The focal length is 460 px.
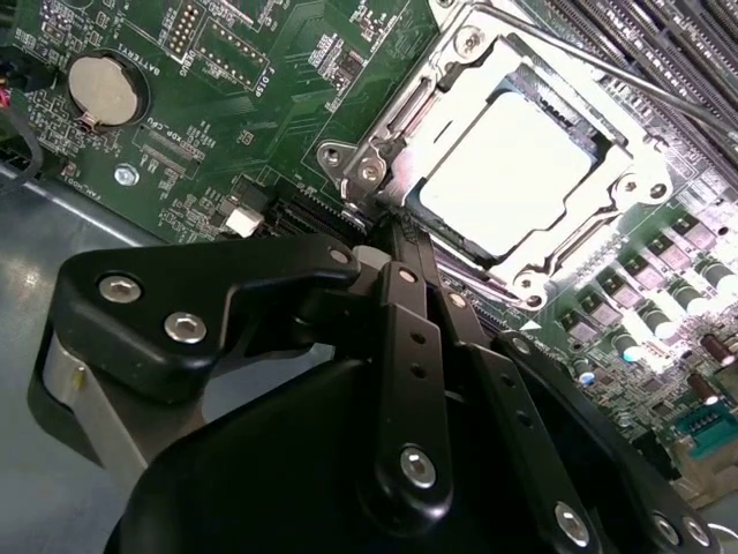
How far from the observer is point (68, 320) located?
69 millimetres

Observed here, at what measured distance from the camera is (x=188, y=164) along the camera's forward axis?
154 mm

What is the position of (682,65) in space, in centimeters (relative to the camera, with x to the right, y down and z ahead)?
(9.2, -6.1, 13.2)

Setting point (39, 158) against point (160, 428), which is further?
point (39, 158)

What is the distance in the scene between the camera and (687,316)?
18.0 centimetres

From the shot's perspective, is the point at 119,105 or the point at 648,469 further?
the point at 119,105

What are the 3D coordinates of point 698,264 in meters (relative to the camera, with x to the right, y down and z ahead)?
(0.123, -0.003, 0.169)

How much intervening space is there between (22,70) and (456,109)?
0.412 feet

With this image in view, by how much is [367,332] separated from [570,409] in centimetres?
4.8

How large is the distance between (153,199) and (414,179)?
0.300ft

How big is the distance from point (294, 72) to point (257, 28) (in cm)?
1.5

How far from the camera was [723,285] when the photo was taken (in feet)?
0.537

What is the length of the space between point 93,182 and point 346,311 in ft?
0.361

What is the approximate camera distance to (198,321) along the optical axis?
7.5 cm

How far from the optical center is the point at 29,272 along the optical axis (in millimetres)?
165

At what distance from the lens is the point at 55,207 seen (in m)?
0.153

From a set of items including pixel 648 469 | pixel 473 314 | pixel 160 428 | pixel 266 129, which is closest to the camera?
pixel 160 428

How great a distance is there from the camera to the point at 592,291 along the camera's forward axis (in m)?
0.176

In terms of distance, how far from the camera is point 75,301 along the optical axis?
68 millimetres

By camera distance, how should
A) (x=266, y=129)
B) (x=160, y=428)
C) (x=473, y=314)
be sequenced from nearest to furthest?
1. (x=160, y=428)
2. (x=473, y=314)
3. (x=266, y=129)

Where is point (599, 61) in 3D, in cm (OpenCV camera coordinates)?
(6.8, -6.2, 13.3)

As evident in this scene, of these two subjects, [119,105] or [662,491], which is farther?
[119,105]

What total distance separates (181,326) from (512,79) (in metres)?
0.114
